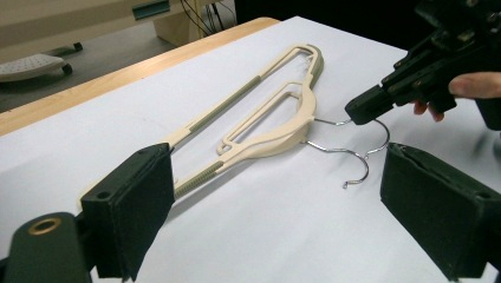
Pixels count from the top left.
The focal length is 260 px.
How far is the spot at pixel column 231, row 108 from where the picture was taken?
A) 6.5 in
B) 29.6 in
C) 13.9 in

C

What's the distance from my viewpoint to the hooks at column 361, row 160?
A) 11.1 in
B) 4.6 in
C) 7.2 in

A

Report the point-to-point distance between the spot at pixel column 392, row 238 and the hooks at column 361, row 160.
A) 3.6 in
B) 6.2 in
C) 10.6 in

A

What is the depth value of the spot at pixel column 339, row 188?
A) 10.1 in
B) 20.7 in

A

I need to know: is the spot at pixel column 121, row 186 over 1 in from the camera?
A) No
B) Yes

B

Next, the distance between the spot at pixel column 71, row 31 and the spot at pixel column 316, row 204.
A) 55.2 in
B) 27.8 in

A

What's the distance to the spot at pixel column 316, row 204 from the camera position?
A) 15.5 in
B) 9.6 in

B

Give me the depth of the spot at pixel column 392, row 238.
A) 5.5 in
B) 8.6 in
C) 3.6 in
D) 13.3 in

B

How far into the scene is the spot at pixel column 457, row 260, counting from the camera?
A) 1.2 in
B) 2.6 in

B

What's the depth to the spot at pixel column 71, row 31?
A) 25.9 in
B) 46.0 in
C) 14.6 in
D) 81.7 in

B

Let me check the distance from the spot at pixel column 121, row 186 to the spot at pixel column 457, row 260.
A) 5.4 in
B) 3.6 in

B

